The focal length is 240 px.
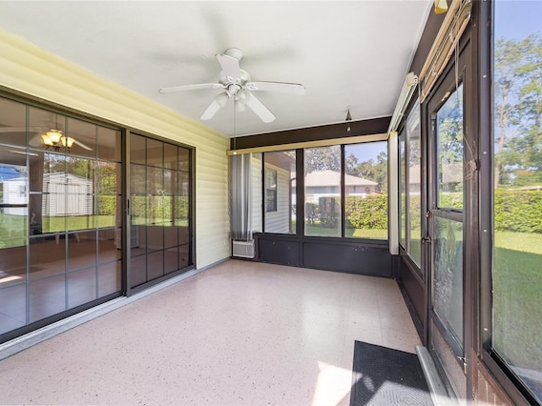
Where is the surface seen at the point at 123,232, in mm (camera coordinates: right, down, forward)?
(-1896, 375, 3013)

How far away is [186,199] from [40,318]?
2.38 meters

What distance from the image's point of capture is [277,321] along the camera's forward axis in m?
2.61

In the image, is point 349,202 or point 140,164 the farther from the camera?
point 349,202

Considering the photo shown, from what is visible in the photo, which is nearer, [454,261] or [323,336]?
[454,261]

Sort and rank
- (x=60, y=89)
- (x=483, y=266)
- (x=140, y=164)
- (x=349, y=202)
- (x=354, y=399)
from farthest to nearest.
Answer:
(x=349, y=202), (x=140, y=164), (x=60, y=89), (x=354, y=399), (x=483, y=266)

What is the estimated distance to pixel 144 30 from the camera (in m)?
1.95

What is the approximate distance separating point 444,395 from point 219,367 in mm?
1531

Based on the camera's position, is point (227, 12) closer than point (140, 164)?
Yes

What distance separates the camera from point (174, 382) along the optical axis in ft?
5.58

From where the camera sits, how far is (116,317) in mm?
2600

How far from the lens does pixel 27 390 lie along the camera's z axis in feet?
5.15

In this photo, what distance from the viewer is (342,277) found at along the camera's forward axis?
13.5 feet

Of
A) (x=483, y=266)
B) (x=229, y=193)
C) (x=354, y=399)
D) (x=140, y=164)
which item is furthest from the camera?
(x=229, y=193)

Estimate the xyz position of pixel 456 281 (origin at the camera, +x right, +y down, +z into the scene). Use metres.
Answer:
(1.18, 0.50, 1.63)

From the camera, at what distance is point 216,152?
482cm

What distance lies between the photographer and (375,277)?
162 inches

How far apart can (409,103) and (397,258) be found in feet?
7.82

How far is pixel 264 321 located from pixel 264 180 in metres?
3.04

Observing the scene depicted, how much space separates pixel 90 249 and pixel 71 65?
196 cm

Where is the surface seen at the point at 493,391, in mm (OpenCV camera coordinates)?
(931, 793, 1080)

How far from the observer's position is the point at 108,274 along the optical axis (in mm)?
2894

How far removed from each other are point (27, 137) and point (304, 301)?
3.42m
